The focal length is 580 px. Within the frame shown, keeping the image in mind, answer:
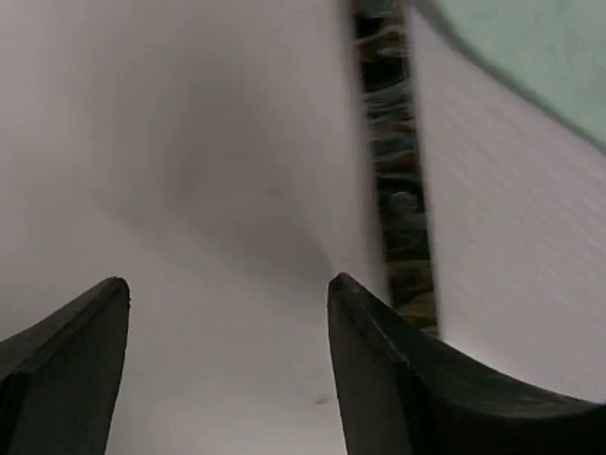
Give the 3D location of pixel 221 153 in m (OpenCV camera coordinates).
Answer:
(-0.022, -0.020, 0.152)

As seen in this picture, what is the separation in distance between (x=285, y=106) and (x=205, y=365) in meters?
0.08

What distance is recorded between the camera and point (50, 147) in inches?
6.42

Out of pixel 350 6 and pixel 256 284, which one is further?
pixel 256 284

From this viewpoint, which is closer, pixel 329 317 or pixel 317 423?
pixel 329 317

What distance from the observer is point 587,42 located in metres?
0.13

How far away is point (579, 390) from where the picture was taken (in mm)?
152

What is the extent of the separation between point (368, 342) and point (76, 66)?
11.1 centimetres

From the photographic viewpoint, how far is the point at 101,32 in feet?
0.49

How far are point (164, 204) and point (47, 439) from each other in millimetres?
84

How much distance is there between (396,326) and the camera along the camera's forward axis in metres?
0.11

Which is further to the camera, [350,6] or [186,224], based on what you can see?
[186,224]

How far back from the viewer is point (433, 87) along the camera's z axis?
0.445 ft

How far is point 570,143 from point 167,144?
99mm

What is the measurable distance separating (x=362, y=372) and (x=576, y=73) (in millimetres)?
80

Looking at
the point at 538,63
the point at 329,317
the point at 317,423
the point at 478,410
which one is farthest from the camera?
the point at 317,423

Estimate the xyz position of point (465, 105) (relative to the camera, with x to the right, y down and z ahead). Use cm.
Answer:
(3.7, -2.8, 13.5)

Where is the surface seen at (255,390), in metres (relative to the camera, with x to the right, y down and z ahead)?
(-0.015, 0.049, 0.174)

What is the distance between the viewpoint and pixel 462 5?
0.13 metres

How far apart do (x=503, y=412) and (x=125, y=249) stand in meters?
0.13

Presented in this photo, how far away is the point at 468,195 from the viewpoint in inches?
5.59

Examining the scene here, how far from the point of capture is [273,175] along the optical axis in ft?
0.49

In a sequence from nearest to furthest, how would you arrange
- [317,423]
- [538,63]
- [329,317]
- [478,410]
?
[478,410]
[538,63]
[329,317]
[317,423]
